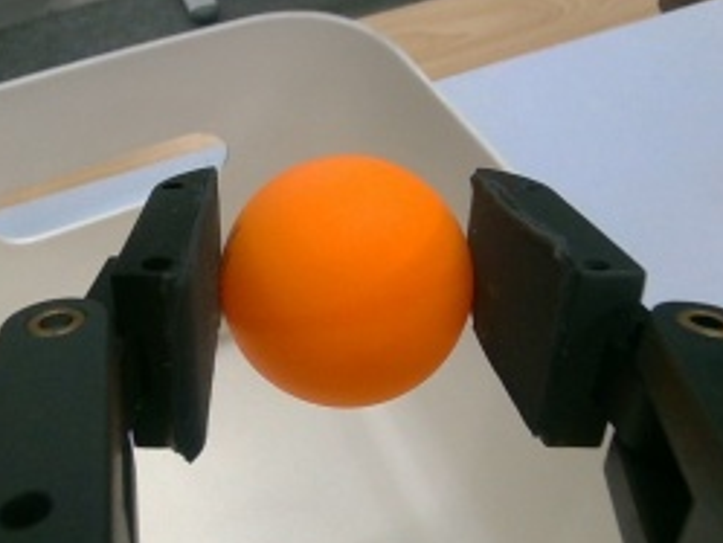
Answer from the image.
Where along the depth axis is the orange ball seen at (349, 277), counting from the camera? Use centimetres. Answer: 10.0
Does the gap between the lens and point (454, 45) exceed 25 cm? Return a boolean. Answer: true
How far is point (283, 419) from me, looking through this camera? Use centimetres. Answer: 26.9
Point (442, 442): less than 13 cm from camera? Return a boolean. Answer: false
